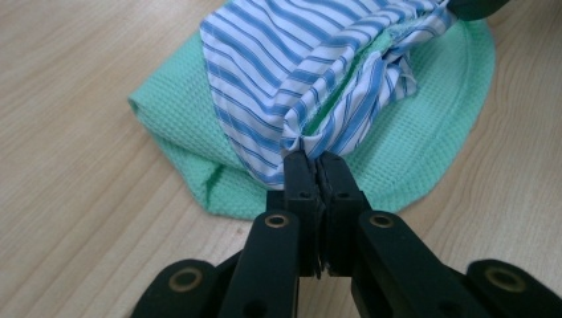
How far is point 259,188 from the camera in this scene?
12.1 cm

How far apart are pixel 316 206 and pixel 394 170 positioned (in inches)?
2.86

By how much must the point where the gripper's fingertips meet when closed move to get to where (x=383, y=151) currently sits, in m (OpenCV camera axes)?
(0.039, -0.011, 0.022)

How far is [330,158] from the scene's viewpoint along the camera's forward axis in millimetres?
97

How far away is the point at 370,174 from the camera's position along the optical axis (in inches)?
4.86

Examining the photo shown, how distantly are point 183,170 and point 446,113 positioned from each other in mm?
135

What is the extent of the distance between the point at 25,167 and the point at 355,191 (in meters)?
0.161

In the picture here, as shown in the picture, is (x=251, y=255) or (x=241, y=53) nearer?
(x=251, y=255)

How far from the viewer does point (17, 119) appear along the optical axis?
153 mm

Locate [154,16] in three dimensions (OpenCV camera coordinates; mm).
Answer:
(-80, -90, 180)

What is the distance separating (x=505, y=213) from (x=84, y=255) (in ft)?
0.623

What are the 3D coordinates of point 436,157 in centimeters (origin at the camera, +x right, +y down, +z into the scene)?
(7.5, -0.1, 13.9)

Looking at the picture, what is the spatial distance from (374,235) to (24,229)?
154 millimetres

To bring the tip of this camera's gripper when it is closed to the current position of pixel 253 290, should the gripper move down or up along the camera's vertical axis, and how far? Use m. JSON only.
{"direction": "down", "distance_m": 0.016}

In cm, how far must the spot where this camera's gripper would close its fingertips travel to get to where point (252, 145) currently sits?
2.5

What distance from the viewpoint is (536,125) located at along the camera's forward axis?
0.476 ft

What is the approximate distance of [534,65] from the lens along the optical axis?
0.158 metres

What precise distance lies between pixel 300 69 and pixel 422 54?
0.076 meters

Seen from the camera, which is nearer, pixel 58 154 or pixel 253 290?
pixel 253 290

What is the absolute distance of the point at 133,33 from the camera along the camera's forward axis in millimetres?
175

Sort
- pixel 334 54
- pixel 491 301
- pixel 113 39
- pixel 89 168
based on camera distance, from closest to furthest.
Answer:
pixel 491 301
pixel 334 54
pixel 89 168
pixel 113 39

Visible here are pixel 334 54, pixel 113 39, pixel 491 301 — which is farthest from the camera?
pixel 113 39

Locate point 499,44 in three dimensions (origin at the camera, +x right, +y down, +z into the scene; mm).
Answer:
(126, -66, 165)

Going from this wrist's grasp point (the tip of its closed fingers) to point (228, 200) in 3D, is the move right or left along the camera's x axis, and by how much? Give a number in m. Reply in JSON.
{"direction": "left", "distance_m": 0.033}

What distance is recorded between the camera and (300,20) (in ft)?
0.491

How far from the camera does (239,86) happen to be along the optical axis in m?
0.132
